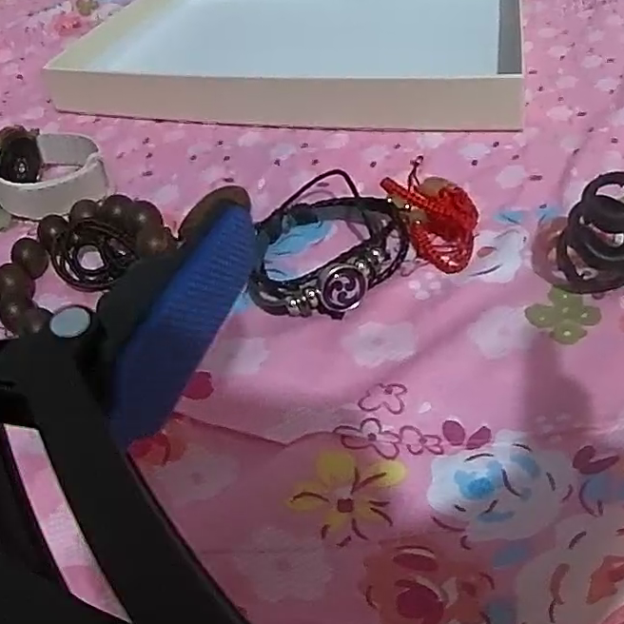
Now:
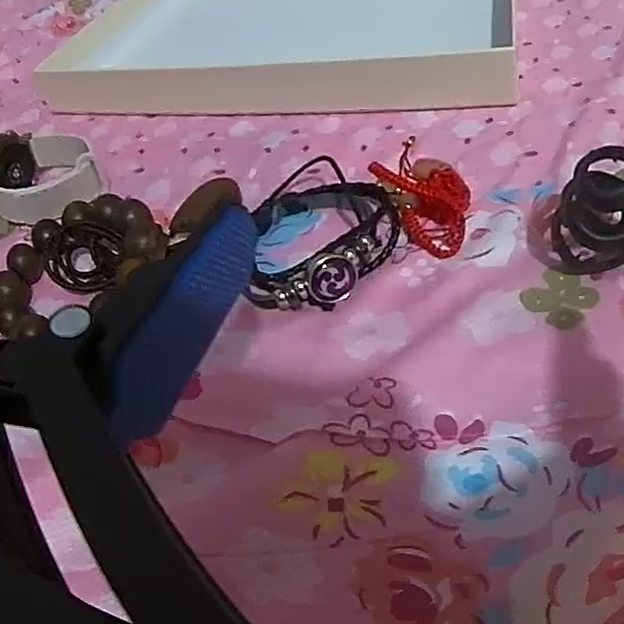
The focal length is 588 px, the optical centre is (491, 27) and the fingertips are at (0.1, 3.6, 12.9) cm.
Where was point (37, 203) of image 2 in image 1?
[43, 198]
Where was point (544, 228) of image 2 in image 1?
[549, 249]
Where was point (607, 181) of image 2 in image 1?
[612, 204]
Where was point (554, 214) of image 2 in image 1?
[560, 235]
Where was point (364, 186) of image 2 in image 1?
[374, 201]
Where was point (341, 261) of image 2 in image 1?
[352, 271]
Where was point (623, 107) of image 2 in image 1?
out of view
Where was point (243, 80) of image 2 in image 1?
[250, 91]
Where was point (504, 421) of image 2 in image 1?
[509, 430]
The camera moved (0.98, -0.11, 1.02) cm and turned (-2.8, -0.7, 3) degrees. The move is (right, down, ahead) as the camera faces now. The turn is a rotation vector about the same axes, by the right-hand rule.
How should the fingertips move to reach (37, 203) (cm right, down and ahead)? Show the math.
Same point in image 1: (43, 198)
Lens distortion: too large to triangulate
Depth ≈ 21.7 cm
Right of the camera ≈ -22.6 cm
Down from the camera ≈ 8.7 cm
Offset = (right, down, depth) - fingertips = (-22.6, 8.7, 21.7) - (0.1, 3.6, 12.9) = (-22.7, 5.1, 8.8) cm
If I closed now, would that point be between the fingertips? no
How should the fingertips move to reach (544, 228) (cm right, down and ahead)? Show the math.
Same point in image 1: (549, 249)
Lens distortion: small
With the camera's turn undone = (549, 249) rotated by (2.8, 0.7, -3) degrees = (566, 214)
Shift in x = 566 - 544 = 22 px
Pixels from centre = 566 - 491 = 75 px
Depth = (focal length · move right - pixels from centre · move ahead) / shift = (588 · 0.98 - 75 · 1.02) / 22 = (576.24 - 76.5) / 22 = 499.74 / 22 = 22.7 cm
Right of the camera ≈ 2.1 cm
Down from the camera ≈ 8.1 cm
Offset = (right, down, depth) - fingertips = (2.1, 8.1, 22.7) - (0.1, 3.6, 12.9) = (2.0, 4.5, 9.8) cm
If I closed now, would that point be between the fingertips? no
